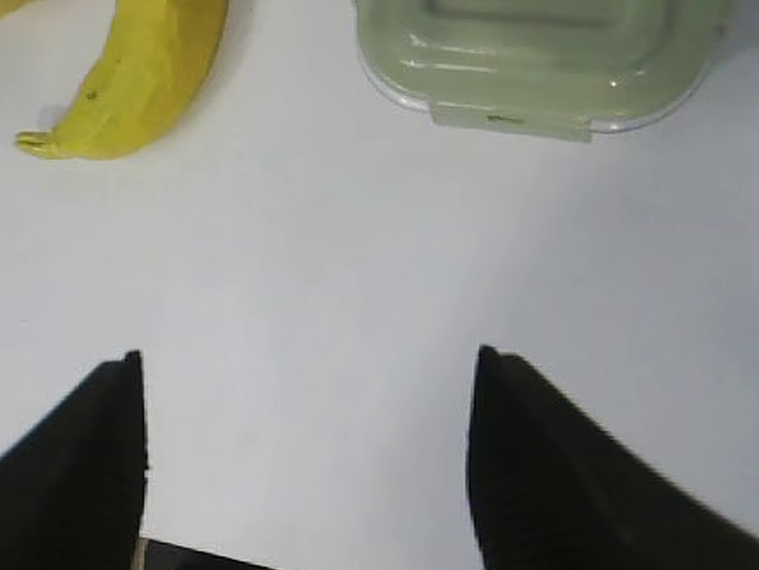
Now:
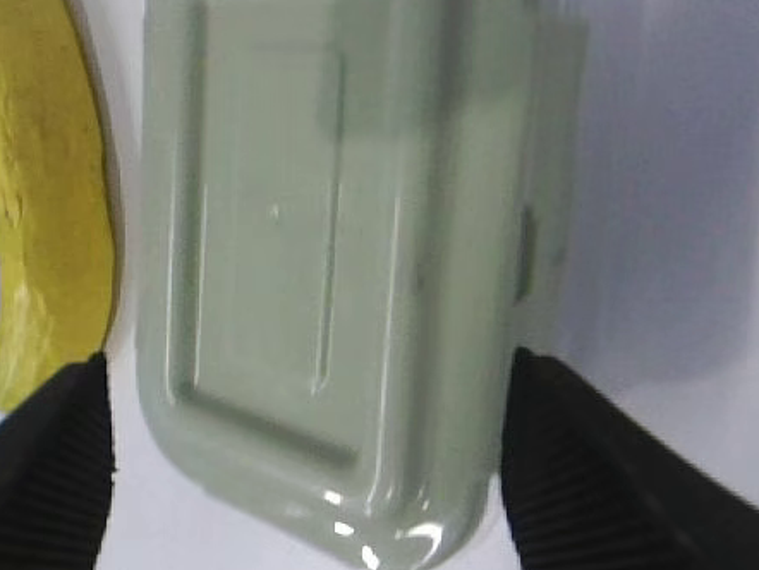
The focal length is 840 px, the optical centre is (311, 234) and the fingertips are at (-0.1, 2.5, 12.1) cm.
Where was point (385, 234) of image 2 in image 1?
out of view
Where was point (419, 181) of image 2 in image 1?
out of view
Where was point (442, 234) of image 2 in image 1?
out of view
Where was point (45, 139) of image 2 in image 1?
out of view
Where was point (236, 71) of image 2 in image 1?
out of view
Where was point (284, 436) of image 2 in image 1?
[537, 22]
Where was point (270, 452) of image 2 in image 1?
[520, 38]
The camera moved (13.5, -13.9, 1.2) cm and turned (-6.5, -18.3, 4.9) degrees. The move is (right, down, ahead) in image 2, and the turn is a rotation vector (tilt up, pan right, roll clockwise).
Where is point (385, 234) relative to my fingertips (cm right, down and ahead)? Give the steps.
In image 1: out of view, so can't triangulate
Depth by eye ≈ 16.6 cm
Right of the camera = (x - centre x) × depth / focal length = (385 - 311) × 16.6 / 840 = 1.5 cm
Down from the camera = (y - centre y) × depth / focal length = (234 - 234) × 16.6 / 840 = 0.0 cm
Offset = (right, down, depth) - fingertips = (1.5, 0.0, 16.6) - (-0.1, 2.5, 12.1) = (1.6, -2.5, 4.5) cm
If I closed now, would that point be between the fingertips? no
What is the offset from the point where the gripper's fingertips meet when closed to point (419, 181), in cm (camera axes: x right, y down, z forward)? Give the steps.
In image 1: out of view, so can't triangulate
Depth by eye ≈ 16.1 cm
Right of the camera = (x - centre x) × depth / focal length = (419 - 311) × 16.1 / 840 = 2.1 cm
Down from the camera = (y - centre y) × depth / focal length = (181 - 234) × 16.1 / 840 = -1.0 cm
Offset = (right, down, depth) - fingertips = (2.1, -1.0, 16.1) - (-0.1, 2.5, 12.1) = (2.2, -3.5, 4.0) cm
If I closed now, would that point be between the fingertips? no
